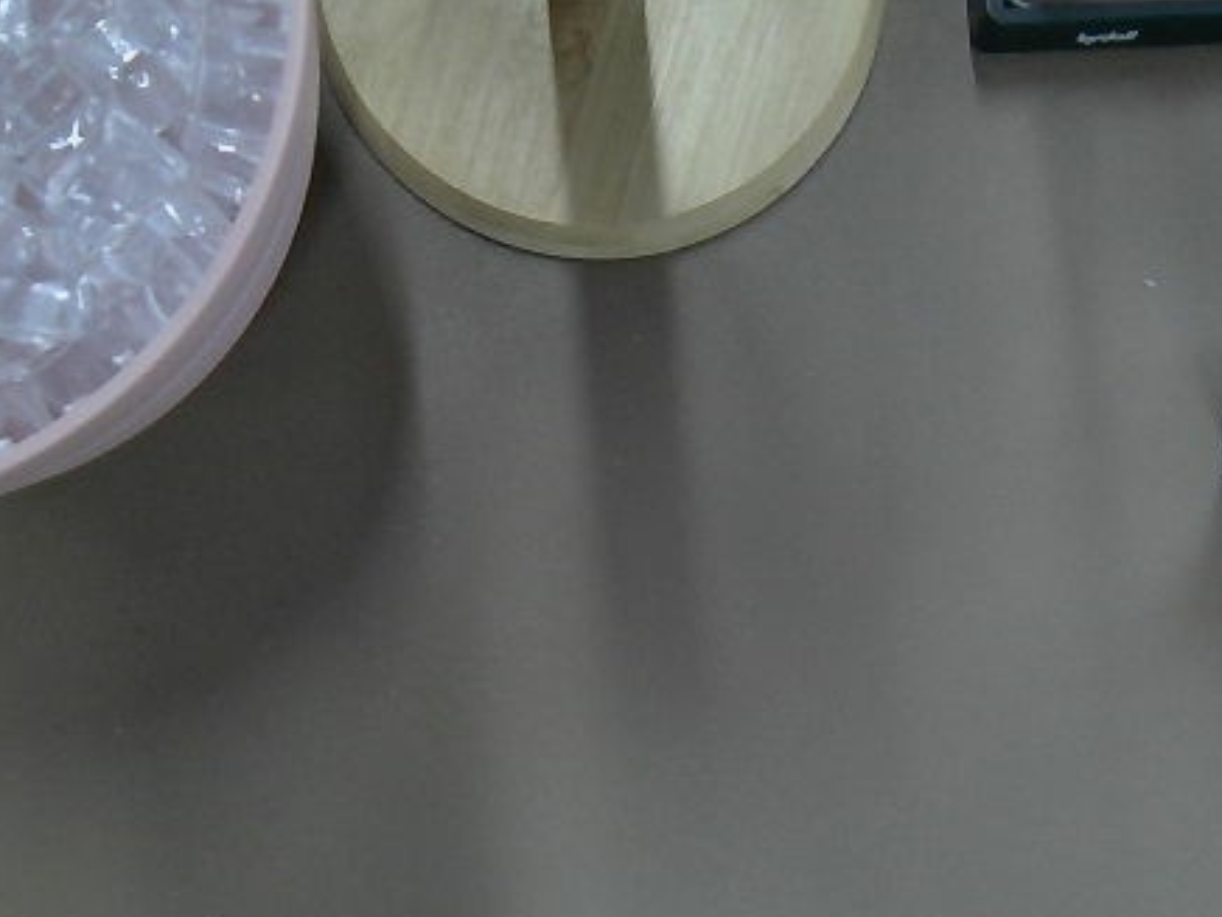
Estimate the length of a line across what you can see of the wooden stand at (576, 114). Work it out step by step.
True size ≈ 12.9 cm
Edge pixels: (351, 114), (847, 114)
Size in the image = 847 - 351 = 496 px
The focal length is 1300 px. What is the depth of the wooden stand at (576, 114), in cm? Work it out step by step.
Depth = focal length * true size / size in the image = 1300 * 12.9 / 496 = 33.8 cm
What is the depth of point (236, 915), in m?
0.338
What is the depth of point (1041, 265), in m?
0.347
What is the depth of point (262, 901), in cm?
33.9
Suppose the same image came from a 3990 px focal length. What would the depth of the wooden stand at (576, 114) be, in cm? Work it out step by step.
Depth = focal length * true size / size in the image = 3990 * 12.9 / 496 = 103.8 cm
